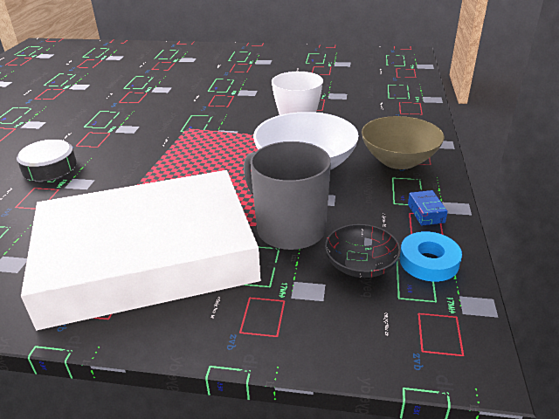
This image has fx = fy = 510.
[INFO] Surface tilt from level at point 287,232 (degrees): 88 degrees
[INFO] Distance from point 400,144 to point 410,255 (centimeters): 30.0 cm
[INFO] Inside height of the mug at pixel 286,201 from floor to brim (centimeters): 9.8 cm
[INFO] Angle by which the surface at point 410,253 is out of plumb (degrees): 89 degrees
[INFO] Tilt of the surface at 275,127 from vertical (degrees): 27 degrees
